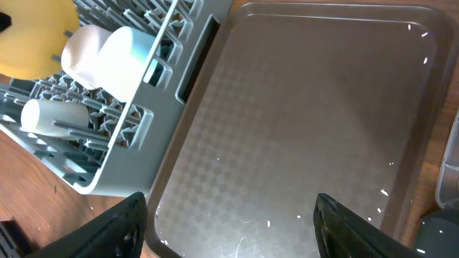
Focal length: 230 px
The brown tray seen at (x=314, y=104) closer than 20 inches to the fingertips?
Answer:
Yes
In the approach direction, what's the distance between the fingertips and the white cup seen at (x=41, y=110)? Answer in a sentence.
Answer:
The axial distance from the jaws to the white cup seen at (x=41, y=110) is 11.6 inches.
Sideways, where's the grey dish rack seen at (x=107, y=162) compared to the fingertips? Answer in a sentence.
Answer:
With respect to the gripper tips, the lateral displacement of the grey dish rack seen at (x=107, y=162) is 6.0 inches left.
Sideways, where's the white cup seen at (x=41, y=110) compared to the fingertips? Answer in a sentence.
Answer:
The arm's lateral step to align the jaws with the white cup seen at (x=41, y=110) is 12.5 inches left.
how much further forward from fingertips to the grey dish rack seen at (x=107, y=162)
Answer in a sentence.
Answer:
To be level with the grey dish rack seen at (x=107, y=162), the gripper must still advance 7.0 inches.
